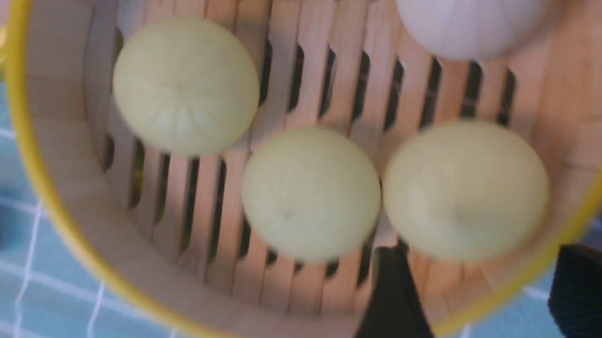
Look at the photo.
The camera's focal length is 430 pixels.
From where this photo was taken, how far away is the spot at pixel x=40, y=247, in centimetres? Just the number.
24.7
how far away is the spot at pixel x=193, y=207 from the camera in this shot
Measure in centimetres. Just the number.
20.3
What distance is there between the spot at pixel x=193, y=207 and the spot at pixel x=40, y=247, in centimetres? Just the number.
11.1
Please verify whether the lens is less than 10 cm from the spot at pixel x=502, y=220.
No
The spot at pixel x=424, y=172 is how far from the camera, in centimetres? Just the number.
14.2
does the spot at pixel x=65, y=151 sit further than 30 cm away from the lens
No
